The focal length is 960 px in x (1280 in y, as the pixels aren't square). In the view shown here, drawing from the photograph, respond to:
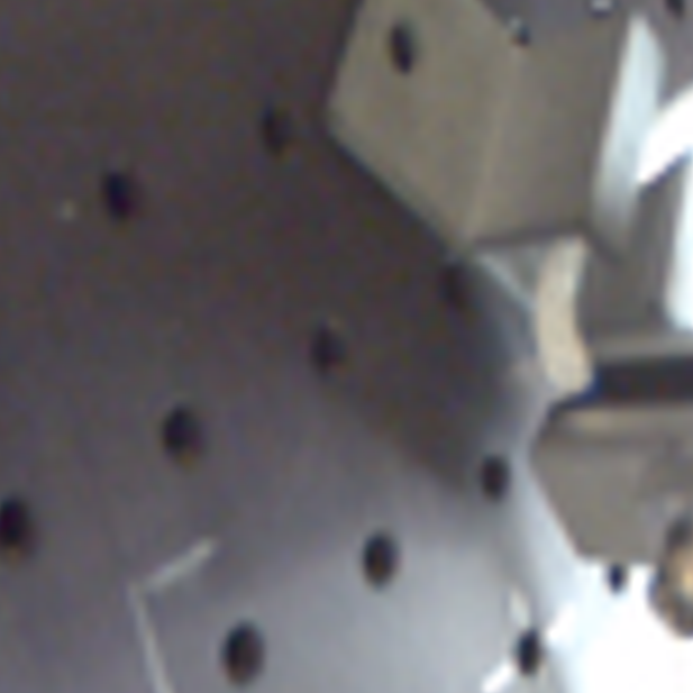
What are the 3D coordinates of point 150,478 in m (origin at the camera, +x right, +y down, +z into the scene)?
(-0.025, 0.013, 0.121)

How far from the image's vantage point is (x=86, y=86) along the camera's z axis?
118mm

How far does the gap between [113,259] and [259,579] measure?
0.04 m

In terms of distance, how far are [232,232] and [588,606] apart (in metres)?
0.08

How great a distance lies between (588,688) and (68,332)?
10.4cm

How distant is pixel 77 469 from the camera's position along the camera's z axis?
11.6cm

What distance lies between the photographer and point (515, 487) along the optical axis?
15.6 cm

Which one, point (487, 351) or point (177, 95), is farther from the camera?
point (487, 351)

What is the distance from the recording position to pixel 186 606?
4.86 inches

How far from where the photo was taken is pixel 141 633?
12.0 centimetres

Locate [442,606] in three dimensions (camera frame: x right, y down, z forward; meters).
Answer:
(0.015, 0.030, 0.147)

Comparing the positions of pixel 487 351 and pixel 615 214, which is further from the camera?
pixel 487 351

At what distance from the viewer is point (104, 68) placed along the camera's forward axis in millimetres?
119

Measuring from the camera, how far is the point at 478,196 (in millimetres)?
148

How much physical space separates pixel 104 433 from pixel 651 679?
11.4cm

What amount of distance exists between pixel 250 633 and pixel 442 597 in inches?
1.27

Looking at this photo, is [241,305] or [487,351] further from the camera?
[487,351]

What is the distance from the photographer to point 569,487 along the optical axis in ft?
0.43

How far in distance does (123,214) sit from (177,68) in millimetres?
16

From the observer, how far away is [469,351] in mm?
151

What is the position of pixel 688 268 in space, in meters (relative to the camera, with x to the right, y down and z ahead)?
(0.051, -0.009, 0.138)
